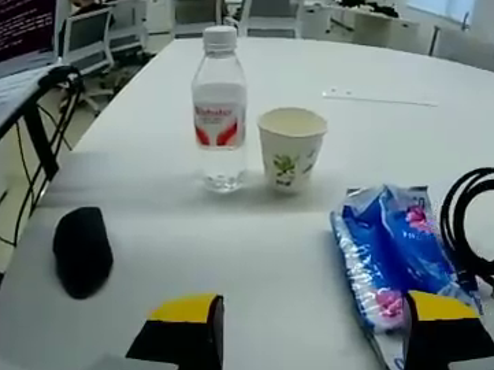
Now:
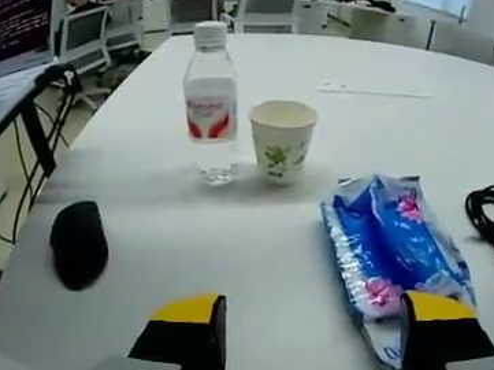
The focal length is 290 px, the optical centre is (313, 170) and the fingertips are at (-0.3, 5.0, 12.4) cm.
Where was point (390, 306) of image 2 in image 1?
[401, 318]
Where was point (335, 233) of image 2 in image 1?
[345, 244]
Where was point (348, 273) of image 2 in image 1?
[358, 284]
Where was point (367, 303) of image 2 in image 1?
[377, 315]
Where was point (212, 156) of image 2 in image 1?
[220, 164]
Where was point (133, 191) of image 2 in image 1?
[137, 196]
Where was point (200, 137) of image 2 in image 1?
[208, 144]
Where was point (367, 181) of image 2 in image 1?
[376, 191]
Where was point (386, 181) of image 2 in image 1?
[395, 191]
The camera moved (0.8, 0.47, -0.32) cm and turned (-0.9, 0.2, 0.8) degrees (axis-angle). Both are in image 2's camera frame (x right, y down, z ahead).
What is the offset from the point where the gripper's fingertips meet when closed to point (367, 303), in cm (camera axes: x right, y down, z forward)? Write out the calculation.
In image 1: (377, 315)
Lens distortion: too large to triangulate
Estimated depth ≈ 20.4 cm
Right of the camera ≈ 4.1 cm
Down from the camera ≈ 10.2 cm
From the fingertips = (right, down, depth) - fingertips = (4.1, 10.2, 20.4) - (-0.3, 5.0, 12.4) = (4.4, 5.2, 8.0) cm
Is that point where the fingertips would close? no
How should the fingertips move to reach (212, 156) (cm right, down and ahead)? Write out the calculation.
In image 1: (220, 164)
Lens distortion: small
Without the rotation = (220, 164) rotated by (0.9, -0.2, -0.8) degrees = (219, 161)
Parallax in x = 219 - 212 = 7 px, too small to triangulate
Estimated depth ≈ 29.5 cm
Right of the camera ≈ -10.7 cm
Down from the camera ≈ -1.4 cm
From the fingertips = (right, down, depth) - fingertips = (-10.7, -1.4, 29.5) - (-0.3, 5.0, 12.4) = (-10.4, -6.4, 17.1) cm
Is that point where the fingertips would close? no
